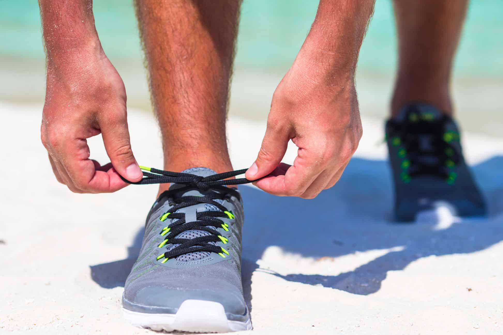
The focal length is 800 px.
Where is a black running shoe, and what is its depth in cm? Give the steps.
Location: (429, 164)
Opposite edges: (404, 108), (458, 215)
Size in the image = sqrt((458 - 404)^2 + (215 - 108)^2) = 120 px
Physical size: about 14.9 cm
Distance from the camera = focal length * physical size / size in the image = 800 * 14.9 / 120 = 99.3 cm
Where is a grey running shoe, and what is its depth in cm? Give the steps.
Location: (190, 257)
Opposite edges: (181, 330), (201, 167)
Size in the image = sqrt((201 - 181)^2 + (330 - 167)^2) = 164 px
Physical size: about 13.6 cm
Distance from the camera = focal length * physical size / size in the image = 800 * 13.6 / 164 = 66.3 cm
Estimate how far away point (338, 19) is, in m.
0.625
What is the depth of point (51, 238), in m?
0.820
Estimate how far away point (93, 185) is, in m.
0.657
